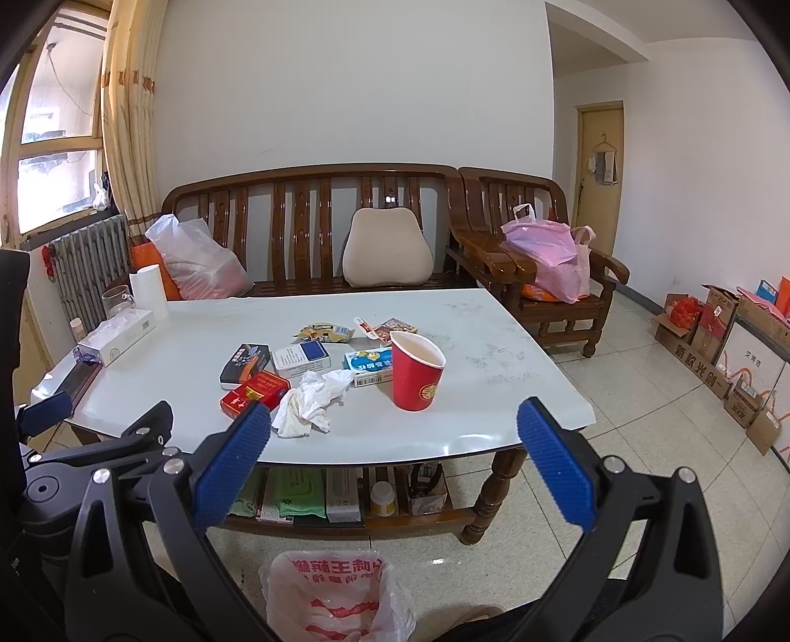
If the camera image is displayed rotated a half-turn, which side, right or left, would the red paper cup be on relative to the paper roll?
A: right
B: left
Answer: B
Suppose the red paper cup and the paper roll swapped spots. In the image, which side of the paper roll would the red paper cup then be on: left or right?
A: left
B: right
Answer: A
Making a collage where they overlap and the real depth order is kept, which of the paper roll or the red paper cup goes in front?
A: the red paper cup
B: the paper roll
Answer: A
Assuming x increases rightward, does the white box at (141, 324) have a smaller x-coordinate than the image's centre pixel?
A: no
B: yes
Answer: B
